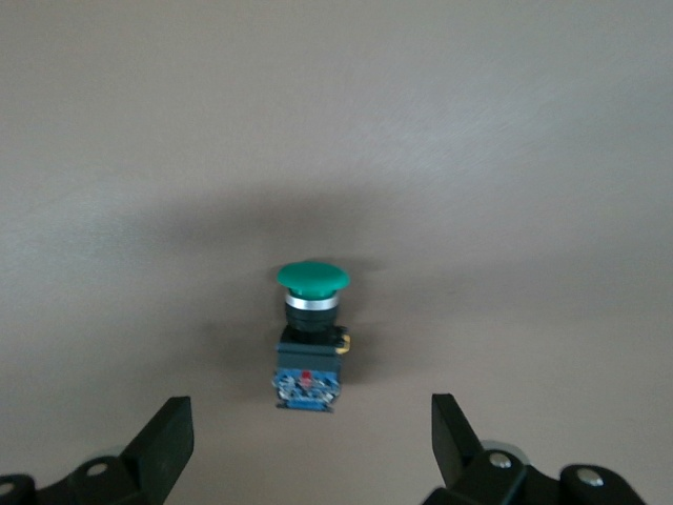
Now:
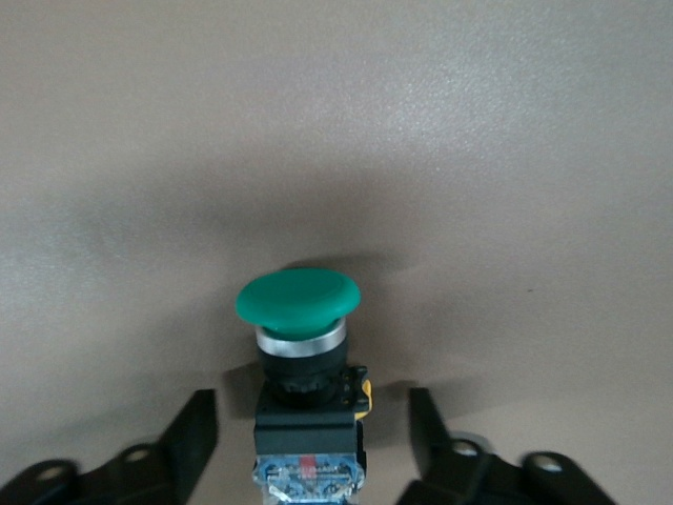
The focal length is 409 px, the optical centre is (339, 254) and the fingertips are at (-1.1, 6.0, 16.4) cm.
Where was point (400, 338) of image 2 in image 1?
[371, 312]
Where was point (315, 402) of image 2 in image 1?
[314, 340]
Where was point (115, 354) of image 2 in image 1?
[182, 306]
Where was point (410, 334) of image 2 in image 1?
[379, 311]
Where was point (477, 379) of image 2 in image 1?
[423, 341]
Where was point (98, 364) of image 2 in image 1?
[170, 311]
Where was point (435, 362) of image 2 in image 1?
[393, 329]
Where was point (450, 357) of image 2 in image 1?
[405, 326]
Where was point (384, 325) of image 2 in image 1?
[361, 303]
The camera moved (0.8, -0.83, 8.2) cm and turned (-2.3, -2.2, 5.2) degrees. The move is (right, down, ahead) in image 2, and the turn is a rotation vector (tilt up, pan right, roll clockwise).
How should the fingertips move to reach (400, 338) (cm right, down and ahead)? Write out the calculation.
In image 1: (371, 312)
Lens distortion: small
Without the rotation = (371, 312) rotated by (2.3, 2.2, -5.2) degrees = (391, 292)
Parallax in y = 292 - 338 = -46 px
Pixels from centre = 292 - 254 = 38 px
Depth = (focal length * move down - pixels from centre * move ahead) / parallax = (409 * (-0.83) - 38 * 8.2) / (-46) = (-339.47 - 311.6) / (-46) = -651.07 / (-46) = 14.2 cm
Right of the camera = (x - centre x) * depth / focal length = (400 - 339) * 14.2 / 409 = 2.1 cm
Down from the camera = (y - centre y) * depth / focal length = (338 - 254) * 14.2 / 409 = 2.9 cm
Offset = (right, down, depth) - fingertips = (2.1, 2.9, 14.2) - (-1.1, 6.0, 16.4) = (3.2, -3.1, -2.2) cm
Between the fingers? no
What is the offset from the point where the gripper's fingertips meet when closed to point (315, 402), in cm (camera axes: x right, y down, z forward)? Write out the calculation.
In image 1: (314, 340)
Lens distortion: small
Without the rotation = (314, 340) rotated by (2.3, 2.2, -5.2) degrees = (337, 324)
Parallax in y = 324 - 402 = -78 px
Pixels from centre = 324 - 254 = 70 px
Depth = (focal length * move down - pixels from centre * move ahead) / parallax = (409 * (-0.83) - 70 * 8.2) / (-78) = (-339.47 - 574) / (-78) = -913.47 / (-78) = 11.7 cm
Right of the camera = (x - centre x) * depth / focal length = (315 - 339) * 11.7 / 409 = -0.7 cm
Down from the camera = (y - centre y) * depth / focal length = (402 - 254) * 11.7 / 409 = 4.2 cm
Offset = (right, down, depth) - fingertips = (-0.7, 4.2, 11.7) - (-1.1, 6.0, 16.4) = (0.4, -1.8, -4.7) cm
Between the fingers? no
